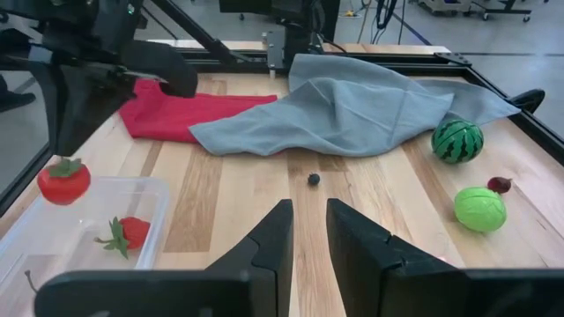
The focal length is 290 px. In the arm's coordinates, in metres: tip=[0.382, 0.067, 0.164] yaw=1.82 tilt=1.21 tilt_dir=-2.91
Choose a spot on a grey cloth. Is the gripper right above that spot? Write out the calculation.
Grey cloth: pixel (355, 108)
Going straight down, the gripper lands: below the image
Gap right in the image ≈ 0.111 m
Gap up in the image ≈ 0.325 m
Image right, in the arm's axes = (cos(yaw), sin(yaw)) = (cos(1.82), sin(1.82)) = (-0.247, 0.969)
Image up, in the arm's axes = (-sin(yaw), cos(yaw)) = (-0.969, -0.247)
Move = gap right · image right + gap up · image up = 0.111 · (-0.247, 0.969) + 0.325 · (-0.969, -0.247) = (-0.342, 0.027) m
New position = tip + move = (0.382, 0.067) + (-0.342, 0.027) = (0.040, 0.094) m
Length of the move = √((-0.342)² + 0.027²) = 0.343 m
Lined up (within 0.02 m)? 0.343 ≥ 0.02, so no
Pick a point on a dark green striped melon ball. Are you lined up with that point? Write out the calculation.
Dark green striped melon ball: pixel (456, 140)
Going straight down, the gripper lands: below the image
Gap right in the image ≈ 0.223 m
Gap up in the image ≈ 0.228 m
Image right, in the arm's axes = (cos(yaw), sin(yaw)) = (cos(1.82), sin(1.82)) = (-0.247, 0.969)
Image up, in the arm's axes = (-sin(yaw), cos(yaw)) = (-0.969, -0.247)
Move = gap right · image right + gap up · image up = 0.223 · (-0.247, 0.969) + 0.228 · (-0.969, -0.247) = (-0.276, 0.160) m
New position = tip + move = (0.382, 0.067) + (-0.276, 0.160) = (0.106, 0.227) m
Length of the move = √((-0.276)² + 0.160²) = 0.319 m
Lined up (within 0.02 m)? 0.319 ≥ 0.02, so no
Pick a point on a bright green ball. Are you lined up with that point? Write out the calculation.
Bright green ball: pixel (480, 212)
Going straight down, the gripper lands: below the image
Gap right in the image ≈ 0.211 m
Gap up in the image ≈ 0.124 m
Image right, in the arm's axes = (cos(yaw), sin(yaw)) = (cos(1.82), sin(1.82)) = (-0.247, 0.969)
Image up, in the arm's axes = (-sin(yaw), cos(yaw)) = (-0.969, -0.247)
Move = gap right · image right + gap up · image up = 0.211 · (-0.247, 0.969) + 0.124 · (-0.969, -0.247) = (-0.172, 0.174) m
New position = tip + move = (0.382, 0.067) + (-0.172, 0.174) = (0.210, 0.241) m
Length of the move = √((-0.172)² + 0.174²) = 0.245 m
Lined up (within 0.02 m)? 0.245 ≥ 0.02, so no
